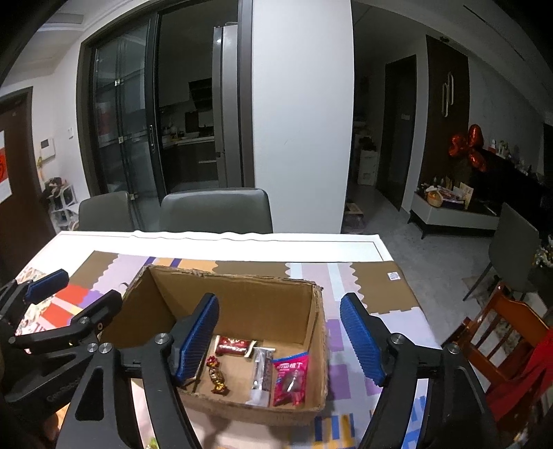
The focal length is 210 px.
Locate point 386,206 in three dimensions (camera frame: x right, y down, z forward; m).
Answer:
(1.443, -0.427, 2.605)

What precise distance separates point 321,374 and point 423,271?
181.3 centimetres

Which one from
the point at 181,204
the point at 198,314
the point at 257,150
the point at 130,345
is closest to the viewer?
the point at 198,314

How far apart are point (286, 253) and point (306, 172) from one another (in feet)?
2.849

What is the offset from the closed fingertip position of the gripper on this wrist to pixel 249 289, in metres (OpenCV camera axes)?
(-0.037, 0.026, 0.122)

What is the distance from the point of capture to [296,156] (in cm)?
122.0

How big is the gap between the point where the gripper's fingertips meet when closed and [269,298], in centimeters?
13.3

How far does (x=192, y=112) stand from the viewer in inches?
118.46

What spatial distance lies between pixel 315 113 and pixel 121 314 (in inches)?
49.61

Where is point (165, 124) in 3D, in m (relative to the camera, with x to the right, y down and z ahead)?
(-2.011, -1.999, 2.987)

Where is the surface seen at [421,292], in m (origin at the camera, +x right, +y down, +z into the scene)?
(1.077, 0.409, 1.320)

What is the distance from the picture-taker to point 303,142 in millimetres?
1171

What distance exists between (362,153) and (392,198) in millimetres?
869

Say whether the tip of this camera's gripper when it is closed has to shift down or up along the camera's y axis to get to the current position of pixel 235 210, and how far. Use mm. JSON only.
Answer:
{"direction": "up", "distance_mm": 119}

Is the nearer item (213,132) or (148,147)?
(148,147)

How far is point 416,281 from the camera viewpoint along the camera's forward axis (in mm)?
1413

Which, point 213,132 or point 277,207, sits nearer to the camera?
point 277,207

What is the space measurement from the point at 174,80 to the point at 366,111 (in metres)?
3.334

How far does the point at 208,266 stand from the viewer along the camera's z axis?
496 millimetres

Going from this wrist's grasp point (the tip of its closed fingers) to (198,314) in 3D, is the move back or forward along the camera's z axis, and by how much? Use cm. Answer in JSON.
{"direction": "back", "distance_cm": 3.3}

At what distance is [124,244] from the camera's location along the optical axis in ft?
1.872

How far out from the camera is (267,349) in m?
0.288

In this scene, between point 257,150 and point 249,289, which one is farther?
point 257,150

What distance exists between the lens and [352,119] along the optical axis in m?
1.073

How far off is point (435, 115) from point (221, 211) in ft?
7.739

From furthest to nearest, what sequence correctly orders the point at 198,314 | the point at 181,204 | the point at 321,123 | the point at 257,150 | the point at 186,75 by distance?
the point at 186,75
the point at 257,150
the point at 321,123
the point at 181,204
the point at 198,314

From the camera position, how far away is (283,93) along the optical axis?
1011 mm
